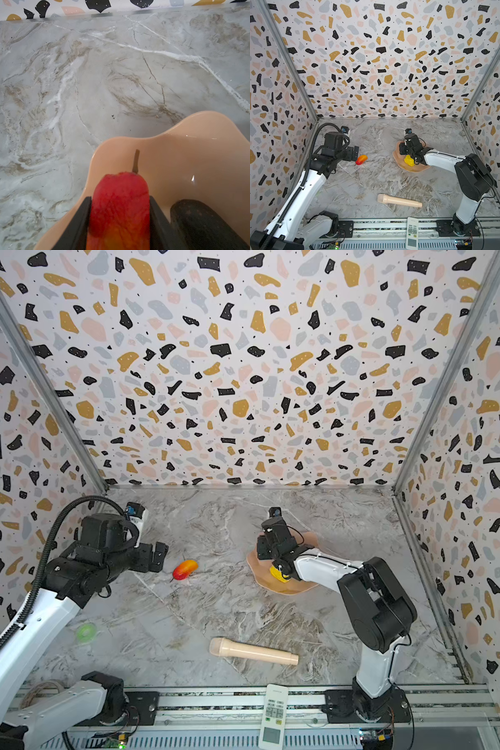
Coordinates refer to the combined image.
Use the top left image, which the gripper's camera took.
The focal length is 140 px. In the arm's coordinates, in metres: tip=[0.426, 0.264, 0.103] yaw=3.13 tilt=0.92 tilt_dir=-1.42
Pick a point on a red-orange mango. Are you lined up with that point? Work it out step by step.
Red-orange mango: pixel (119, 207)
Spot straight below the gripper: (117, 202)
Error right in the image ~ 0.006 m
Error up in the image ~ -0.001 m
Image right, in the arm's axes = (cos(yaw), sin(yaw)) = (cos(3.13), sin(3.13)) = (-1.000, 0.012)
Image up, in the arm's axes = (-sin(yaw), cos(yaw)) = (-0.012, -1.000)
Move = error right * image right + error up * image up = 0.006 * (-1.000, 0.012) + (-0.001) * (-0.012, -1.000) = (-0.006, 0.001) m
Target = tip + move = (0.426, 0.264) + (-0.006, 0.001) = (0.420, 0.265) m
Length of the move = sqrt((-0.006)**2 + 0.001**2) = 0.006 m
Lined up (within 0.02 m)? 0.006 < 0.02, so yes
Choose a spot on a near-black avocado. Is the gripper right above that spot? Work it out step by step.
Near-black avocado: pixel (201, 220)
Spot straight below the gripper: (117, 202)
Error right in the image ~ 0.061 m
Error up in the image ~ -0.014 m
Image right, in the arm's axes = (cos(yaw), sin(yaw)) = (cos(3.13), sin(3.13)) = (-1.000, 0.012)
Image up, in the arm's axes = (-sin(yaw), cos(yaw)) = (-0.012, -1.000)
Move = error right * image right + error up * image up = 0.061 * (-1.000, 0.012) + (-0.014) * (-0.012, -1.000) = (-0.061, 0.015) m
Target = tip + move = (0.426, 0.264) + (-0.061, 0.015) = (0.365, 0.279) m
Length of the move = sqrt((-0.061)**2 + 0.015**2) = 0.063 m
Lined up (within 0.02 m)? 0.063 >= 0.02, so no
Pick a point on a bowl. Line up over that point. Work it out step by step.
Bowl: pixel (225, 162)
Spot straight below the gripper: (117, 202)
Error right in the image ~ 0.093 m
Error up in the image ~ 0.028 m
Image right, in the arm's axes = (cos(yaw), sin(yaw)) = (cos(3.13), sin(3.13)) = (-1.000, 0.012)
Image up, in the arm's axes = (-sin(yaw), cos(yaw)) = (-0.012, -1.000)
Move = error right * image right + error up * image up = 0.093 * (-1.000, 0.012) + 0.028 * (-0.012, -1.000) = (-0.093, -0.027) m
Target = tip + move = (0.426, 0.264) + (-0.093, -0.027) = (0.333, 0.237) m
Length of the move = sqrt((-0.093)**2 + (-0.027)**2) = 0.097 m
Lined up before the move (within 0.02 m)? 0.097 >= 0.02, so no
